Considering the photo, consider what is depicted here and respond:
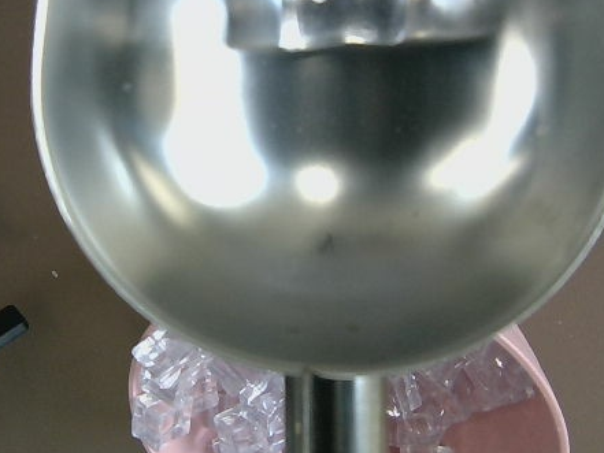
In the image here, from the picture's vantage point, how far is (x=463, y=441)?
0.344 meters

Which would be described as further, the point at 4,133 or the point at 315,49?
the point at 4,133

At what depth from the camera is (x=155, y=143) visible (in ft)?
0.443

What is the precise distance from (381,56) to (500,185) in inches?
1.51

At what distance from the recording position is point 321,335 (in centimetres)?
12.0

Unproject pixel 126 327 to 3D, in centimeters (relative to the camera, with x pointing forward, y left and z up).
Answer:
(42.0, 11.7, -6.8)

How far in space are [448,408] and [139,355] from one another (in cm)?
16.3

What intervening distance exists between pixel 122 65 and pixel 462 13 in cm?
7.6

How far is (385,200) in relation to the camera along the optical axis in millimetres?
138

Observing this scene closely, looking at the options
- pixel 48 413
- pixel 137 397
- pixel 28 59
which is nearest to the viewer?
pixel 137 397

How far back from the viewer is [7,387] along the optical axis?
482mm

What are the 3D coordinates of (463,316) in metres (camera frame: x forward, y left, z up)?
(0.128, -0.032, -0.018)

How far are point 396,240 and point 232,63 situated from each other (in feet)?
0.174

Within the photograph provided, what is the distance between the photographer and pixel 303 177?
0.139 m

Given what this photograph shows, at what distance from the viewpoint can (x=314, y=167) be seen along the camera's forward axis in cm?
13.9

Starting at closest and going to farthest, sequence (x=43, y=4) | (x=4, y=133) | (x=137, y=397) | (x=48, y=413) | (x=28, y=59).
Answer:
(x=43, y=4) → (x=137, y=397) → (x=28, y=59) → (x=4, y=133) → (x=48, y=413)

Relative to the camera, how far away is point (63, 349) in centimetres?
44.5

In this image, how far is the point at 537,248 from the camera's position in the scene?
0.442 ft

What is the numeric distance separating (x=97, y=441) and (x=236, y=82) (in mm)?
430

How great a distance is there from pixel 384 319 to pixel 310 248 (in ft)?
0.071

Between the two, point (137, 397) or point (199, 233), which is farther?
point (137, 397)

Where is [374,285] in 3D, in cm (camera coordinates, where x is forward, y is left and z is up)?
(13.0, -1.5, -1.2)
